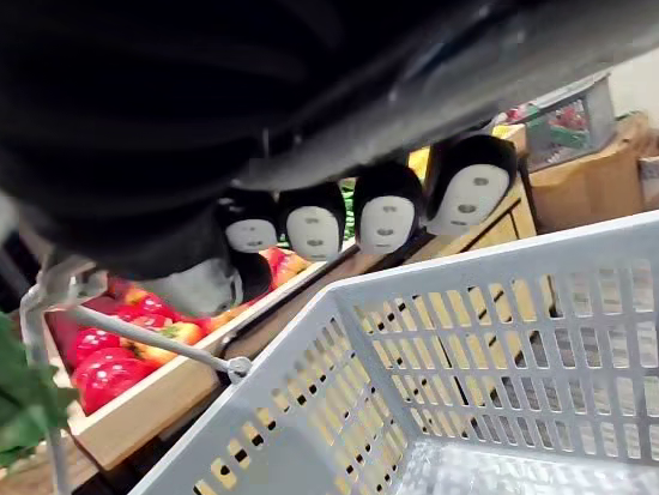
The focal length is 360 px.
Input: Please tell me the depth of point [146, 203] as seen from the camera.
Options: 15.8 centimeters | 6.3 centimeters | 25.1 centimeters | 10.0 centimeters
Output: 6.3 centimeters
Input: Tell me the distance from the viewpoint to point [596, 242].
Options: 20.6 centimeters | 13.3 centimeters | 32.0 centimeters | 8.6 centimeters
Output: 20.6 centimeters
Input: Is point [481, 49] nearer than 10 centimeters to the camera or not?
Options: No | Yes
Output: Yes
